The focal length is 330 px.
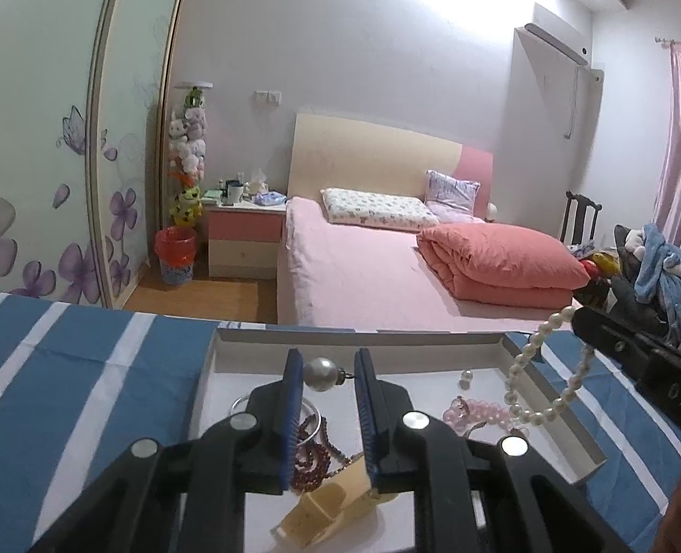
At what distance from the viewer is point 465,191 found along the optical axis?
2119 millimetres

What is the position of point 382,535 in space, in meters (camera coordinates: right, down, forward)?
(0.029, 0.166, 0.160)

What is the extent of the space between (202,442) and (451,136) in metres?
2.449

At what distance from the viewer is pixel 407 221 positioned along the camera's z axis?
70.30 inches

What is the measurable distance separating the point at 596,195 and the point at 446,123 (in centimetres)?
158.7

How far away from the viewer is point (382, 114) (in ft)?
6.497

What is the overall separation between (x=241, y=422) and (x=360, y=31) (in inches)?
91.26

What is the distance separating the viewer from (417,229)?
1.817 m

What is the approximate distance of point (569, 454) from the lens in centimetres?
21.8

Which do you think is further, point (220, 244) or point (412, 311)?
point (220, 244)

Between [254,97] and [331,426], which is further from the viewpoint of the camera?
[254,97]

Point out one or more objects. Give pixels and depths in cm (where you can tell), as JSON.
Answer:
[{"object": "blue-striped worktop", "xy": [38, 390]}, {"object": "silver bangle", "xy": [319, 421]}, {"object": "single pearl pendant", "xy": [320, 373], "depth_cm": 12.2}, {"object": "grey tray", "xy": [575, 430], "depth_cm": 22.4}, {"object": "cream watch", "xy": [324, 507], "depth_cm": 13.6}, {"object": "dark red bead bracelet", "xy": [311, 456]}]

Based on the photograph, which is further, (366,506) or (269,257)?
(269,257)

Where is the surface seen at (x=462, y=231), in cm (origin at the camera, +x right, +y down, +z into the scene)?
(50.7, -18.7, 128.5)

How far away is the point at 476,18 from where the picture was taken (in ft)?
5.651

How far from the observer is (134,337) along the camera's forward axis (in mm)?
287

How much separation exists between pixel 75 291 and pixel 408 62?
2.321 m

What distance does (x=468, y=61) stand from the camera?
1.882 meters
